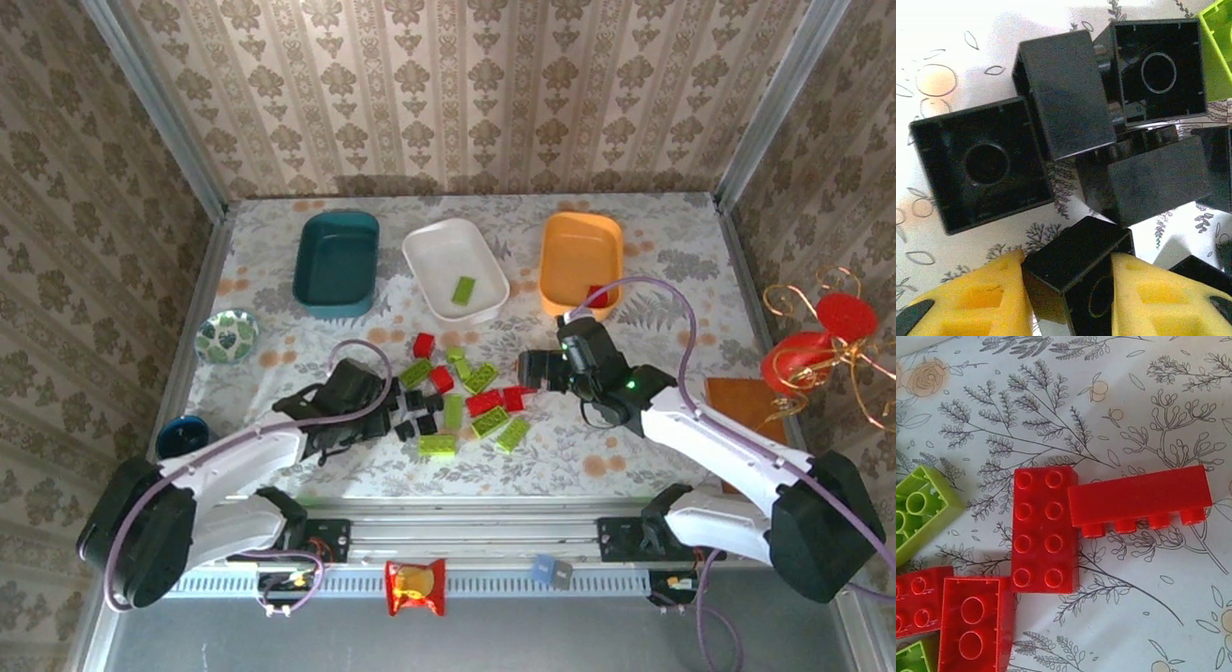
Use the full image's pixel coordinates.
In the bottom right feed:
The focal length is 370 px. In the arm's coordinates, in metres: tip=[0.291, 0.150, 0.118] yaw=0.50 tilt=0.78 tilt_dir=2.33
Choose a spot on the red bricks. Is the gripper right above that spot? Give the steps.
Red bricks: at (1045, 527)
Going straight down, the gripper lands at: (1112, 581)
Error right in the image ≈ -0.030 m
Error up in the image ≈ 0.027 m
Image right, in the arm's axes = (cos(yaw), sin(yaw)) = (cos(0.50), sin(0.50)) = (0.878, 0.479)
Image up, in the arm's axes = (-sin(yaw), cos(yaw)) = (-0.479, 0.878)
Move = error right × image right + error up × image up = -0.030 × (0.878, 0.479) + 0.027 × (-0.479, 0.878) = (-0.039, 0.009) m
New position = tip + move = (0.291, 0.150) + (-0.039, 0.009) = (0.252, 0.159) m
Distance to move = √((-0.039)² + 0.009²) = 0.040 m
Lined up (within 0.02 m)? 0.040 ≥ 0.02, so no
